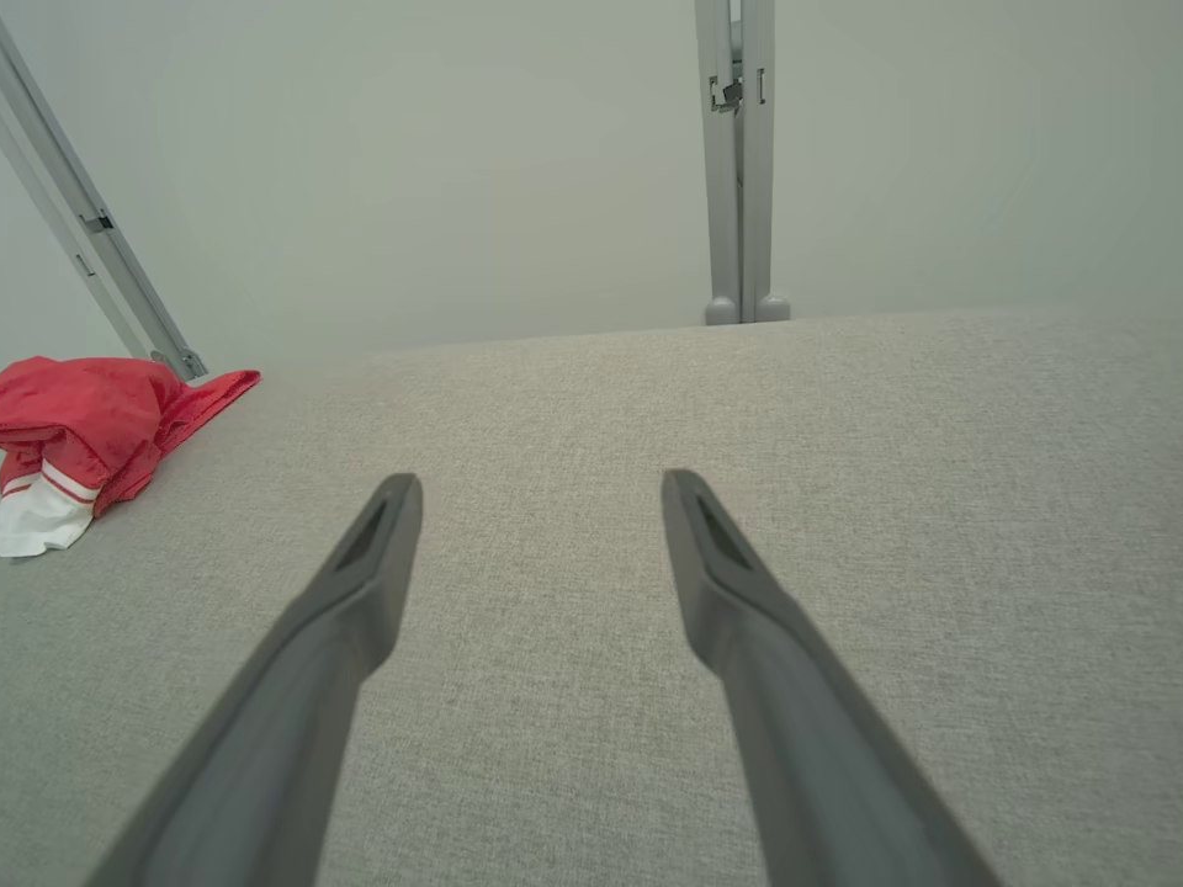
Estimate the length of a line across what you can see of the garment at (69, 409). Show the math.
True span ≈ 13.1 cm
Edge pixels: (24, 360), (142, 488)
Span in the image = √((142 − 24)² + (488 − 360)²) = 174 px
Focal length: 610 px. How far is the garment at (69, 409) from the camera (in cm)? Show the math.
Depth = focal length × true span / span in the image = 610 × 13.1 / 174 = 45.9 cm
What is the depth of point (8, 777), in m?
0.297
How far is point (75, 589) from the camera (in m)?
0.389
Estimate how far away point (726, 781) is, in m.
0.214
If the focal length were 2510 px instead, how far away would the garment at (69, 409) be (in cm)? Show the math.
Depth = focal length × true span / span in the image = 2510 × 13.1 / 174 = 189.0 cm
